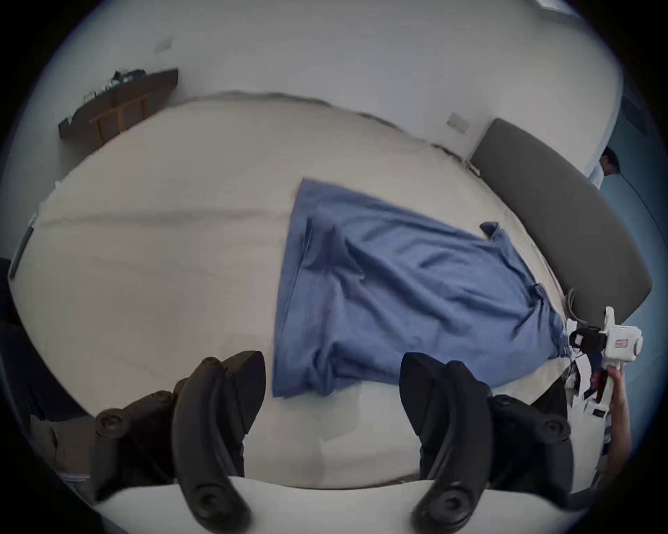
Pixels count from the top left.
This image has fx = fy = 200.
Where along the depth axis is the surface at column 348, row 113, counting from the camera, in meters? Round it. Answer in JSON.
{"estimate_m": 0.94}
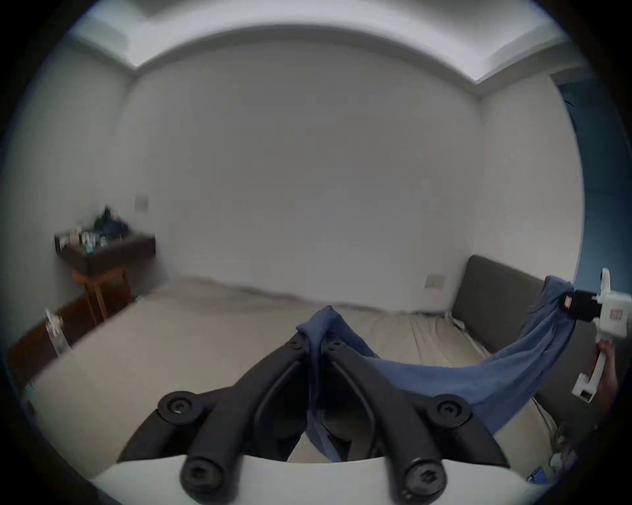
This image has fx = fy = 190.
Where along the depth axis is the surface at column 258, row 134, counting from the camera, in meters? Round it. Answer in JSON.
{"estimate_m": 0.92}
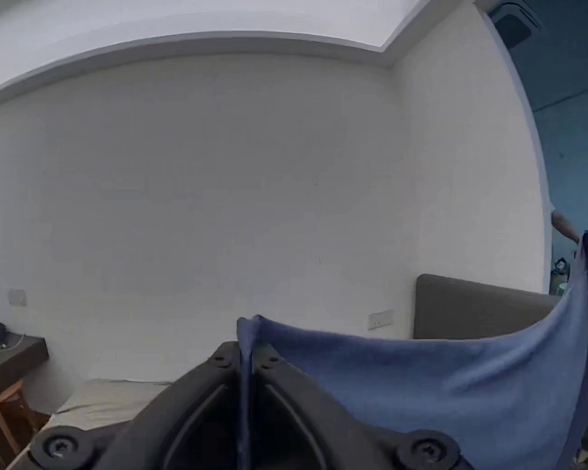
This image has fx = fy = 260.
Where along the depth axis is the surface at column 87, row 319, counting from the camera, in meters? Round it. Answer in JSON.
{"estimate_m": 1.04}
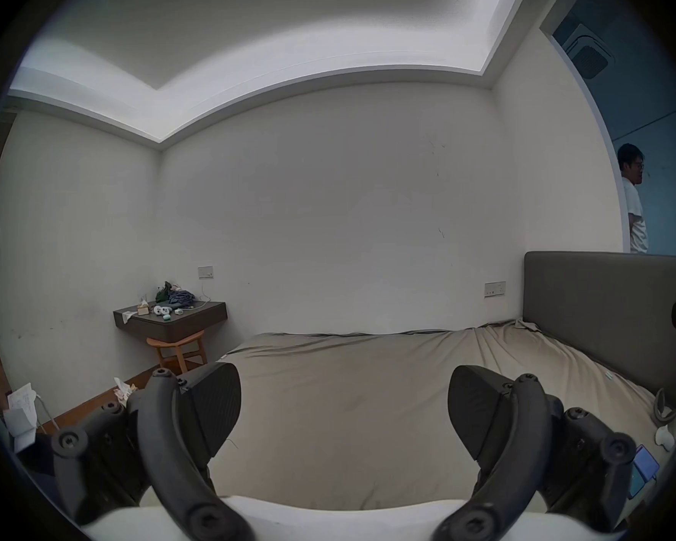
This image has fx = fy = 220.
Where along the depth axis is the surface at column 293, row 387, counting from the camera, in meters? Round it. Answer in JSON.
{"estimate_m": 0.85}
